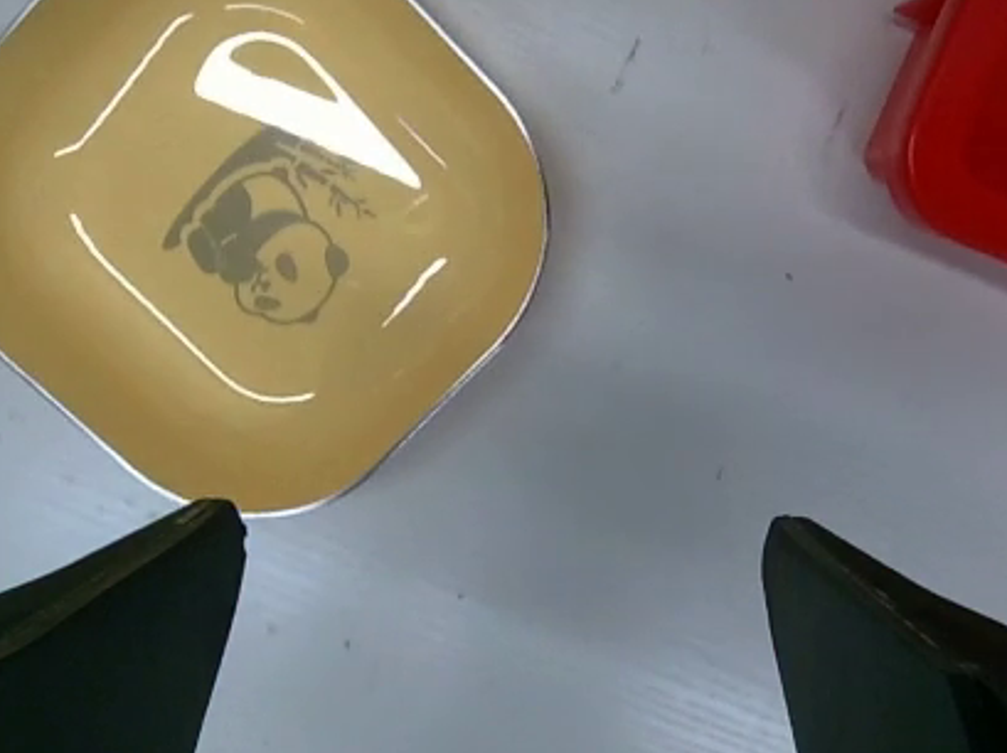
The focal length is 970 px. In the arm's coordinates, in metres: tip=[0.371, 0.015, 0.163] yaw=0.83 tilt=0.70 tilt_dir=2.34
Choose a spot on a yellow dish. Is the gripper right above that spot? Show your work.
Yellow dish: at (232, 203)
Where the gripper would land: (492, 383)
Offset right in the picture ≈ -0.075 m
Offset up in the picture ≈ 0.053 m
Picture right, in the arm's axes = (cos(yaw), sin(yaw)) = (cos(0.83), sin(0.83)) = (0.675, 0.738)
Picture up, in the arm's axes = (-sin(yaw), cos(yaw)) = (-0.738, 0.675)
Move = offset right × picture right + offset up × picture up = -0.075 × (0.675, 0.738) + 0.053 × (-0.738, 0.675) = (-0.090, -0.020) m
Goal = tip + move = (0.371, 0.015) + (-0.090, -0.020) = (0.281, -0.005) m
Length of the move = √((-0.090)² + (-0.020)²) = 0.092 m
Lined up (within 0.02 m)? 0.092 ≥ 0.02, so no
